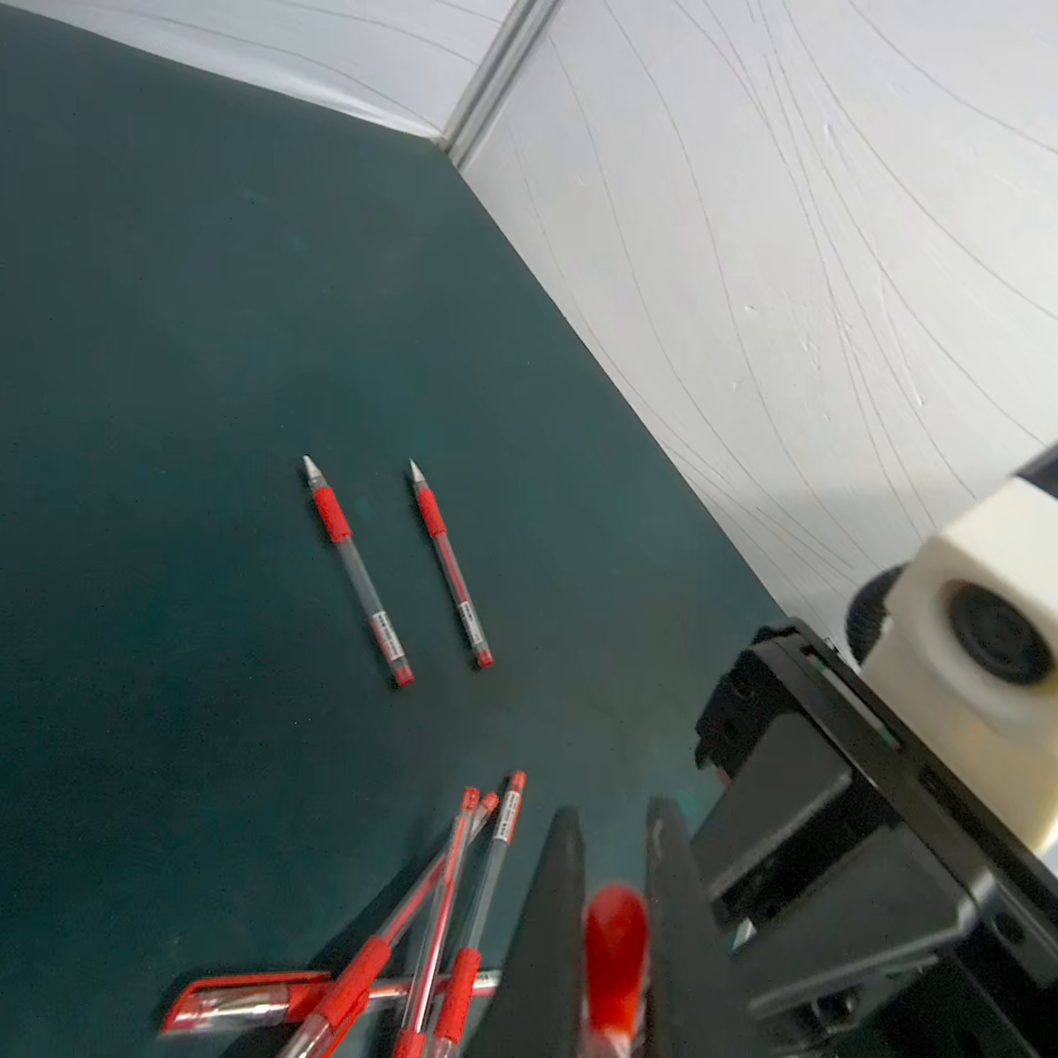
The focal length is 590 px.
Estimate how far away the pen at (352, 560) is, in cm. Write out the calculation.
Real size ≈ 13.4 cm
Edges: (306, 456), (407, 684)
Apparent size = √((407 − 306)² + (684 − 456)²) = 249 px
Depth = focal length × real size / apparent size = 590 × 13.4 / 249 = 31.8 cm
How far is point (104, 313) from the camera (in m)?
0.31
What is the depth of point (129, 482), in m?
0.27
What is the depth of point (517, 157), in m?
0.73
